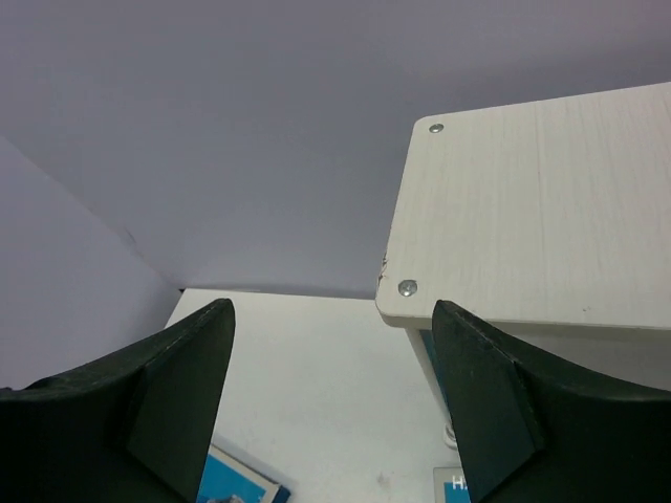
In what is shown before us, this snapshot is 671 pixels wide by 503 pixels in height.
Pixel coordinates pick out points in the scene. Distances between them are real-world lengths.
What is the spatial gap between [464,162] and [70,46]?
17.11 inches

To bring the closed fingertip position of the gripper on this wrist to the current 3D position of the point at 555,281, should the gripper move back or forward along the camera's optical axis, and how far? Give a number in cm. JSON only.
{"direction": "forward", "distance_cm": 7.5}

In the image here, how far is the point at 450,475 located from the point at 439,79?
41.5cm

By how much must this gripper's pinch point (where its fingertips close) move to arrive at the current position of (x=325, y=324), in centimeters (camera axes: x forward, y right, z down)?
(53.2, -1.0, 10.4)

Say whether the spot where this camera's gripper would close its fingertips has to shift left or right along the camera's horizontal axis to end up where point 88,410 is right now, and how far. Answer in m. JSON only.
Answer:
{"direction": "left", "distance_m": 0.035}

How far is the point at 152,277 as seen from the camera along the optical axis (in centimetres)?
83.1

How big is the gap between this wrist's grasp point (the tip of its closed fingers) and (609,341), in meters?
0.158

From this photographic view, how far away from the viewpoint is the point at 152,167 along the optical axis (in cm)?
57.0

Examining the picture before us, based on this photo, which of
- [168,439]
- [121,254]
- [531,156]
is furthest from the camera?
[121,254]

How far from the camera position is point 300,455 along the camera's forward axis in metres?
0.560

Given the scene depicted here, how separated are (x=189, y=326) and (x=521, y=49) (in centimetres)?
33.2

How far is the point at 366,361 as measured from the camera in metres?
0.614

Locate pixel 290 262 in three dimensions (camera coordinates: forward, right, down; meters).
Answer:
(0.671, -0.069, 0.020)

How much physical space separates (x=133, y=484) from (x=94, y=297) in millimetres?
744

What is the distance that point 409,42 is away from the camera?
0.341 metres

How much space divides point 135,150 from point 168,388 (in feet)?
1.771

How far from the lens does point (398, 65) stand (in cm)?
35.9

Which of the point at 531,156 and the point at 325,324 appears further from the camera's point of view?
the point at 325,324

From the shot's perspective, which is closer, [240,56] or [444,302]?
[444,302]

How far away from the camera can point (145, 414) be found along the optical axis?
8.0 cm

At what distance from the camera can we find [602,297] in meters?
0.210

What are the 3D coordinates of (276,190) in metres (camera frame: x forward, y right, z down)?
(0.537, -0.074, -0.078)

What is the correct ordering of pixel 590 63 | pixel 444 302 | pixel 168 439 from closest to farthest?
pixel 168 439, pixel 444 302, pixel 590 63

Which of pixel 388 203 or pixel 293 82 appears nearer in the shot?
pixel 293 82

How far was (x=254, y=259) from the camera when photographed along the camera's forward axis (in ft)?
2.276

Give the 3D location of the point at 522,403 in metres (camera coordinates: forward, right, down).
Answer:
(0.073, 0.034, 0.028)

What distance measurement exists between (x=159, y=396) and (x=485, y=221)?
0.756 feet
